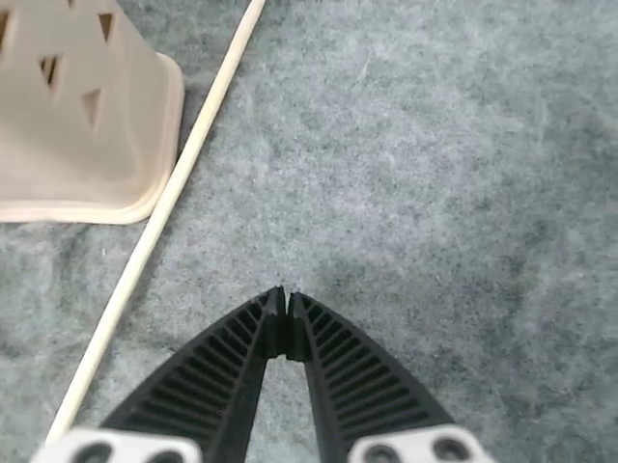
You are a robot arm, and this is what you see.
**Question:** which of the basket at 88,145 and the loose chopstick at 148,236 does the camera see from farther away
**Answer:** The loose chopstick, by depth.

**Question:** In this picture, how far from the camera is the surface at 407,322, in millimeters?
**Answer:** Roughly 141 millimeters from the viewpoint.

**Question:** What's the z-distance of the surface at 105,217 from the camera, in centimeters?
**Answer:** Close to 16.2 centimeters.

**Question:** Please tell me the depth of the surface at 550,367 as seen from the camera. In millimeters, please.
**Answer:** Roughly 130 millimeters.

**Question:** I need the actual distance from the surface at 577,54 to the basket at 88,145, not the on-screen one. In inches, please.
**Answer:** About 6.5 inches, straight-line.

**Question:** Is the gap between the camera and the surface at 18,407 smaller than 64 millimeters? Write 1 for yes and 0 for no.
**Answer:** 0

